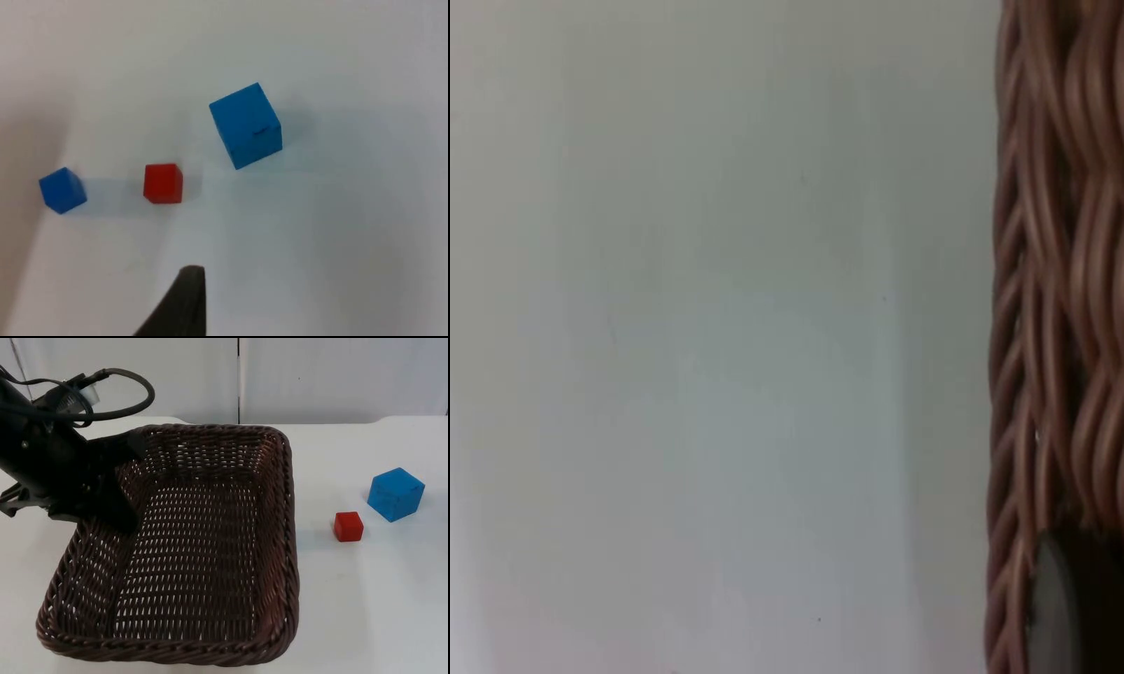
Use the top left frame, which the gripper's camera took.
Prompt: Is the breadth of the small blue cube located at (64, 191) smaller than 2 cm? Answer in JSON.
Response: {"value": false}

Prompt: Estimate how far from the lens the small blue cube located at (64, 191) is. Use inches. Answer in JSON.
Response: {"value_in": 15.7}

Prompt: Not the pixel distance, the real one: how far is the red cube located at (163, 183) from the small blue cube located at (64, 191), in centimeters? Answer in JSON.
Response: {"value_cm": 9.4}

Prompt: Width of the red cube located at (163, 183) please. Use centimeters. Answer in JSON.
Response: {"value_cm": 3.7}

